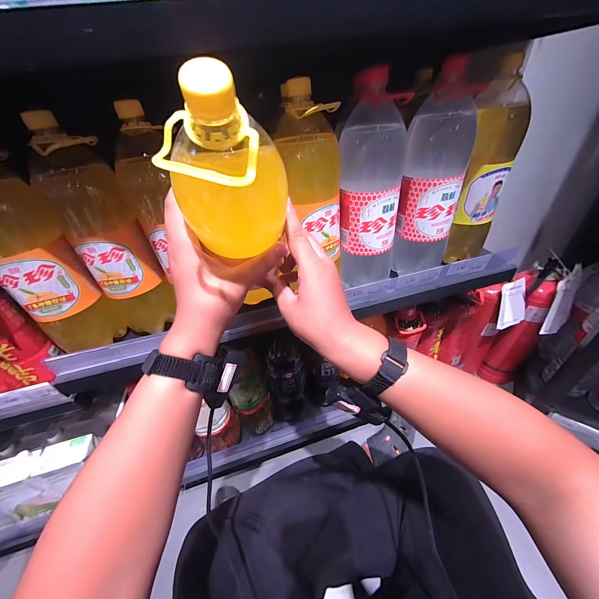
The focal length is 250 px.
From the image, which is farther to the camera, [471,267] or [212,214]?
[471,267]

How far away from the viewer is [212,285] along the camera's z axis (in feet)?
0.83

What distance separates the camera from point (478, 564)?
0.41 metres

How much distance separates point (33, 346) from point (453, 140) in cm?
74.1

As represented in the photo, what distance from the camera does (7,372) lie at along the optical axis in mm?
427

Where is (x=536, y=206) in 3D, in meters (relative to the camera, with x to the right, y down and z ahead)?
(0.779, -0.305, 0.835)

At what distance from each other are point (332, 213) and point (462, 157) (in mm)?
223

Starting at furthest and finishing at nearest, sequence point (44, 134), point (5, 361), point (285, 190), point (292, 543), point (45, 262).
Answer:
1. point (292, 543)
2. point (5, 361)
3. point (45, 262)
4. point (44, 134)
5. point (285, 190)

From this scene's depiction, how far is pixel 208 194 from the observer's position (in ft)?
0.66

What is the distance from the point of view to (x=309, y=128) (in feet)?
1.09

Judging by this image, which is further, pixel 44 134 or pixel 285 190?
pixel 44 134

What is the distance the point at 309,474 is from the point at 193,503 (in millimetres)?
426

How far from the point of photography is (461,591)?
15.60 inches

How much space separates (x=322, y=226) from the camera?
385mm

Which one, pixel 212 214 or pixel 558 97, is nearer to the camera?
pixel 212 214

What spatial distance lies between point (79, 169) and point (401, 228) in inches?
19.63

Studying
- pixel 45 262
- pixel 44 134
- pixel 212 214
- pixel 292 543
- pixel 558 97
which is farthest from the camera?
pixel 558 97

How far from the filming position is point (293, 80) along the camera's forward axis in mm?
311

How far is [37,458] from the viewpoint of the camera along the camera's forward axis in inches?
22.20

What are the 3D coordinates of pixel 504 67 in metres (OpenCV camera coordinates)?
(0.321, -0.363, 0.397)

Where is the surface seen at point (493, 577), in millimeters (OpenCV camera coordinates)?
(308, 442, 403)

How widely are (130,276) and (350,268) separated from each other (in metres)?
0.37

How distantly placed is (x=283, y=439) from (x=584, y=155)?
120.7 cm
